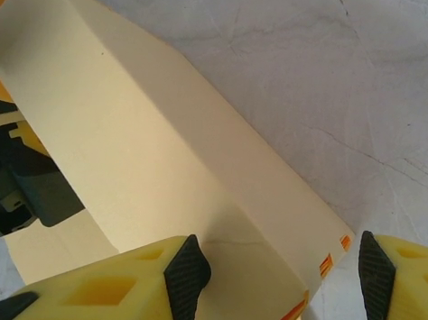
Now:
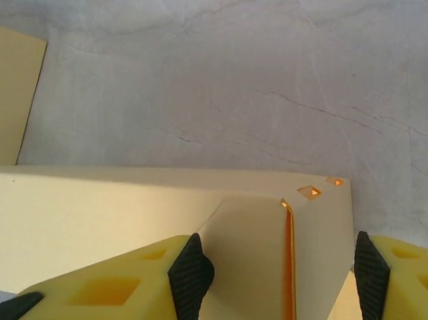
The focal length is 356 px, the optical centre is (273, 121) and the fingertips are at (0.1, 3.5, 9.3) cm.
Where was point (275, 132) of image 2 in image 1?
[317, 170]
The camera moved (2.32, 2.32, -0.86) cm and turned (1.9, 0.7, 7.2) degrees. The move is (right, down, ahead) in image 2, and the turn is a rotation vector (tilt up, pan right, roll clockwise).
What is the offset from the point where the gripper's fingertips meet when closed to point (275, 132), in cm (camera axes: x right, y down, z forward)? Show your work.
Same point in image 1: (317, 170)
Lens distortion: small
Without the rotation = (317, 170) rotated by (-1.9, -0.7, -7.2) degrees = (319, 176)
Parallax in x = 319 − 275 = 44 px
Pixels from centre = 319 − 273 = 46 px
Depth = (focal length × move right − pixels from centre × move ahead) ÷ parallax = (356 × 2.32 − 46 × (-0.86)) ÷ 44 = (825.92 − (-39.56)) ÷ 44 = 865.48 ÷ 44 = 19.7 cm
Right of the camera = (x − centre x) × depth ÷ focal length = (275 − 273) × 19.7 ÷ 356 = 0.1 cm
Down from the camera = (y − centre y) × depth ÷ focal length = (132 − 121) × 19.7 ÷ 356 = 0.6 cm
Offset = (right, down, depth) − fingertips = (0.1, 0.6, 19.7) − (0.1, 3.5, 9.3) = (0.0, -2.9, 10.4) cm
Between the fingers? no
